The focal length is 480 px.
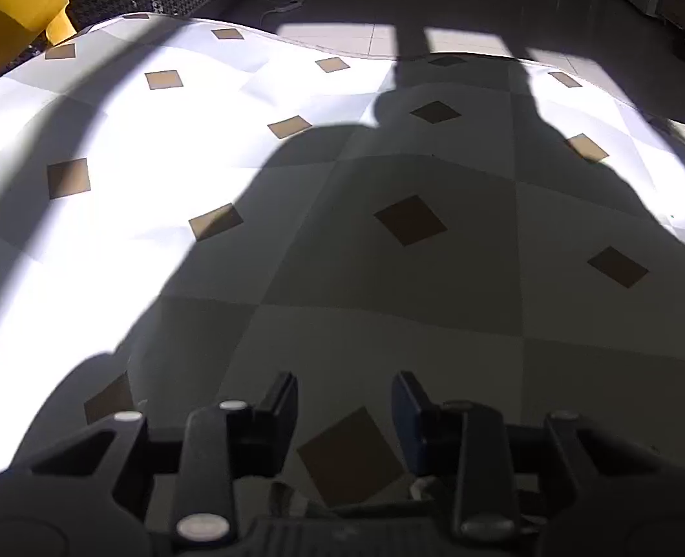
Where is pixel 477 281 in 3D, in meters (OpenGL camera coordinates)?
(0.090, -0.002, -0.313)

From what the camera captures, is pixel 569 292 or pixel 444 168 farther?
pixel 444 168

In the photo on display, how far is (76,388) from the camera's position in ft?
0.972

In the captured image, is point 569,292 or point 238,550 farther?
point 569,292

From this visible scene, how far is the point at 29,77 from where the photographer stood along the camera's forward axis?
455 millimetres

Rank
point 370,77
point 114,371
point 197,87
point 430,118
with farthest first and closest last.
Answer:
point 370,77, point 197,87, point 430,118, point 114,371

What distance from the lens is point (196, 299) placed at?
0.324 meters

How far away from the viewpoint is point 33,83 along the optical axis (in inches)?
17.68

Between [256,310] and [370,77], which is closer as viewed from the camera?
[256,310]

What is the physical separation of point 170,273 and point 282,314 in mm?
115

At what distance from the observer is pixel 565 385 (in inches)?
9.79

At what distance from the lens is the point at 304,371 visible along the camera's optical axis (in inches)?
10.45

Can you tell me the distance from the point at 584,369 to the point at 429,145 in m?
0.255

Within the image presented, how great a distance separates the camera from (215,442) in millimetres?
87

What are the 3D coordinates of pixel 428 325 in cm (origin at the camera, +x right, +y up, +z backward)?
(5.1, -2.8, -28.3)

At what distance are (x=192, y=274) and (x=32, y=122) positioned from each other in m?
0.279

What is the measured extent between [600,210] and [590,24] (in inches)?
68.01

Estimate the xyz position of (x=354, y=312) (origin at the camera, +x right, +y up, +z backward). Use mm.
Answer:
(7, -21, -291)

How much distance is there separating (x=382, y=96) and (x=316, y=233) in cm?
27.3

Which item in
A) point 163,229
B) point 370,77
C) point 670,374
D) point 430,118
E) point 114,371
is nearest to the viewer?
point 670,374

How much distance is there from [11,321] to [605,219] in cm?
50.2

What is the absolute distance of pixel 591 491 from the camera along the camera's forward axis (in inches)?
2.50

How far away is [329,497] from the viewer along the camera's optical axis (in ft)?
0.713
